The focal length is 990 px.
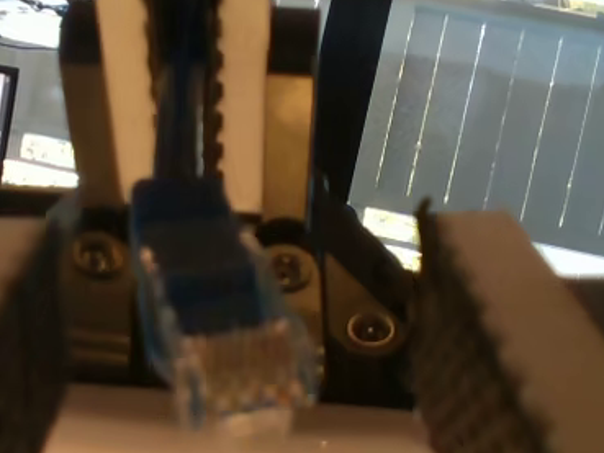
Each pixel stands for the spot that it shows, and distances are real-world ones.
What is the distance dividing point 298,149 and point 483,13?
7.804 ft

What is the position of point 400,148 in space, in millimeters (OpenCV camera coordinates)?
(242, -194, 2484)

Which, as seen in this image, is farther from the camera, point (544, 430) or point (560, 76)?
point (560, 76)

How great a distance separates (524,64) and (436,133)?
10.22 inches

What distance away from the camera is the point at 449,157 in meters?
2.465

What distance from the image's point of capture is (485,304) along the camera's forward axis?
0.092 metres

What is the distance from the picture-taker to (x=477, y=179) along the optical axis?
2.456 metres

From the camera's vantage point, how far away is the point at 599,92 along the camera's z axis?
2.396 metres

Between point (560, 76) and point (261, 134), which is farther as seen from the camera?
point (560, 76)

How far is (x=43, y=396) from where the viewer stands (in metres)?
0.107

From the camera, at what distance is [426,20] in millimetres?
2468

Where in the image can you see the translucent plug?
[220,334]

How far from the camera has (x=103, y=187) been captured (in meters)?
0.162

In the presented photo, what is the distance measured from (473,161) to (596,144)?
28.1cm

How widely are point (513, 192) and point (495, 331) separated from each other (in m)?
2.403

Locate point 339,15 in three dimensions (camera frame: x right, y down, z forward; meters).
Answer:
(0.090, -0.508, 2.418)

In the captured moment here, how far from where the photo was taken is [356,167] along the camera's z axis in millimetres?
2481
